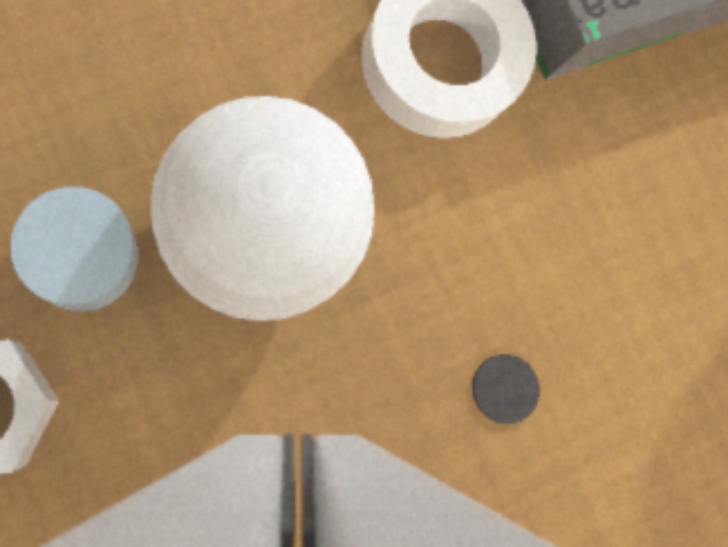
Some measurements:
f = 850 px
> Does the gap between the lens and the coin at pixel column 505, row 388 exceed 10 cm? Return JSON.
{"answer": true}
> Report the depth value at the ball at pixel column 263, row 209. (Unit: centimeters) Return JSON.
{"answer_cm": 22.0}
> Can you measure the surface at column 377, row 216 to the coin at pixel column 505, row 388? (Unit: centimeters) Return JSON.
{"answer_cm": 7.2}
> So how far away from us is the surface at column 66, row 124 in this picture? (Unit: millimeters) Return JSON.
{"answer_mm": 277}
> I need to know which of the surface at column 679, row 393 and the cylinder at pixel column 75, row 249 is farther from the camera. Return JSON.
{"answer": "surface at column 679, row 393"}
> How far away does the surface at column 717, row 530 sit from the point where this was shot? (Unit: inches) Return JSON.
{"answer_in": 12.0}
